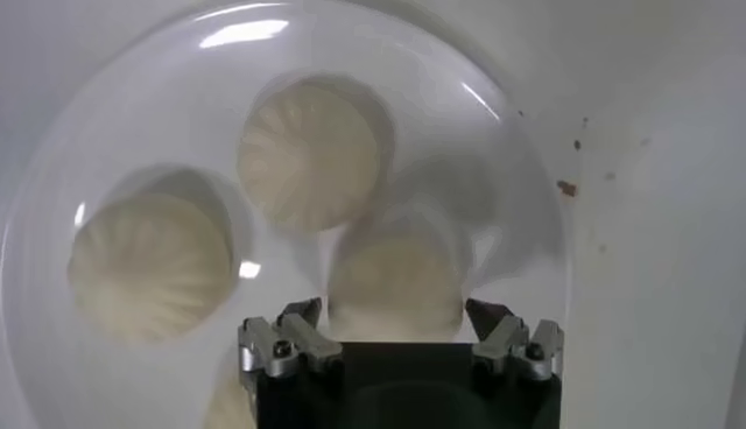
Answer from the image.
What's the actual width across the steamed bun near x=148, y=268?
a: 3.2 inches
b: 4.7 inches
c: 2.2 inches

a

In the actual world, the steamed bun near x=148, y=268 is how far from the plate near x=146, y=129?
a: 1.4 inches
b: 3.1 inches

b

